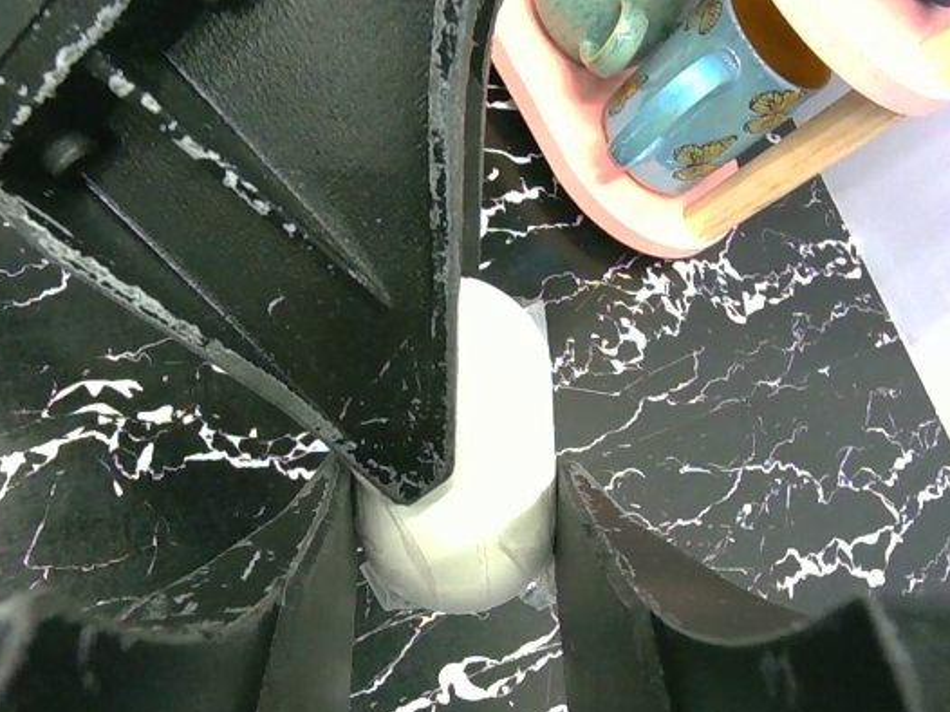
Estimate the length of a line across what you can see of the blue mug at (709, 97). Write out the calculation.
Real size ≈ 7.9 cm
Opposite edges: (663, 45), (751, 143)
Apparent size = √((751 − 663)² + (143 − 45)²) = 132 px
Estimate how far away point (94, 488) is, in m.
0.291
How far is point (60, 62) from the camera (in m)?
0.078
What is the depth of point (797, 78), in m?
0.386
